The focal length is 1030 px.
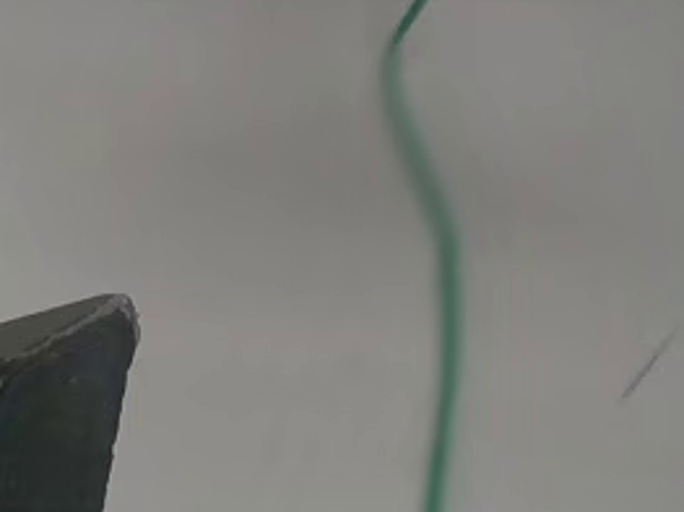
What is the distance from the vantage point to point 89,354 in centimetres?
8.7

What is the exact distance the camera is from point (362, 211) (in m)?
0.206

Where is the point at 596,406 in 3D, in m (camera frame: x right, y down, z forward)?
(0.048, 0.028, 0.192)

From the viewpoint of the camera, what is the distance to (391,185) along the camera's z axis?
8.25 inches

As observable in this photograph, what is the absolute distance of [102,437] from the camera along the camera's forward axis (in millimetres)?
91

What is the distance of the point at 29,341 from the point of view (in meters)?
0.082

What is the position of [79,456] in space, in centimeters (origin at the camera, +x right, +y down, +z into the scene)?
(-2.1, 1.6, 8.4)

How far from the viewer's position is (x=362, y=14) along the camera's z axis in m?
0.229

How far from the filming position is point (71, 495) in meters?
0.082

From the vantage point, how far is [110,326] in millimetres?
92

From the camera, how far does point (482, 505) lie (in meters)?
0.181
